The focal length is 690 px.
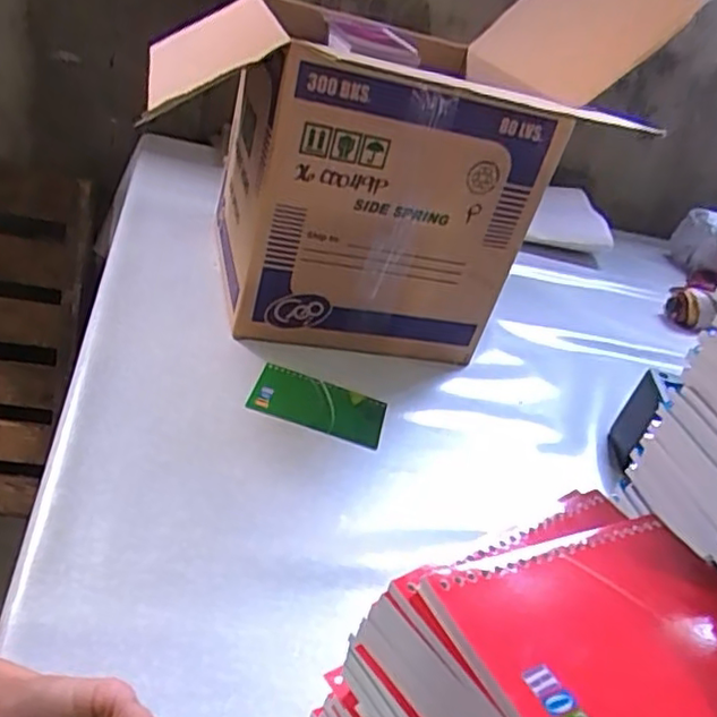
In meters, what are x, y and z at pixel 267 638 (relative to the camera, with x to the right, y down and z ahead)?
(-0.059, 0.181, 0.433)

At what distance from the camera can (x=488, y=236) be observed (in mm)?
723

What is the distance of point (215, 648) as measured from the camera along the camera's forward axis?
418 millimetres

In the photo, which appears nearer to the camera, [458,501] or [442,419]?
[458,501]

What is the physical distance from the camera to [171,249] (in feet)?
2.835

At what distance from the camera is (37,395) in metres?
1.326

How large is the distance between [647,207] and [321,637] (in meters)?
1.362

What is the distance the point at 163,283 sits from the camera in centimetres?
78.4

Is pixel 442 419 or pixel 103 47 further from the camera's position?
pixel 103 47

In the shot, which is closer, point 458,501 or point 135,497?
point 135,497

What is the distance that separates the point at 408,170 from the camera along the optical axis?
0.659 metres

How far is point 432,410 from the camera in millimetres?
726

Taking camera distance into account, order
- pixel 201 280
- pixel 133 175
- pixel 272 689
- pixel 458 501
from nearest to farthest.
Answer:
pixel 272 689
pixel 458 501
pixel 201 280
pixel 133 175

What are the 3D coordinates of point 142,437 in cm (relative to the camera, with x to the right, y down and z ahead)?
(-18.0, 6.6, 55.9)

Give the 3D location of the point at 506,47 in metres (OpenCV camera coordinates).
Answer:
(0.173, -0.365, 0.854)

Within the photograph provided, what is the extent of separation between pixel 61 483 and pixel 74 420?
0.074 metres

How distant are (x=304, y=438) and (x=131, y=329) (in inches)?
8.34

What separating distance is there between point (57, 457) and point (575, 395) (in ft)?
1.854

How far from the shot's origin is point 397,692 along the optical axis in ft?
0.810

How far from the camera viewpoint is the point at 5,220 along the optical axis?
1223 mm

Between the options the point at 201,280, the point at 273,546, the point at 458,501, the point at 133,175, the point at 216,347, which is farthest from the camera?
the point at 133,175

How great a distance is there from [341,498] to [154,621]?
192mm

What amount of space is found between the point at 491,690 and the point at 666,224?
1554 millimetres
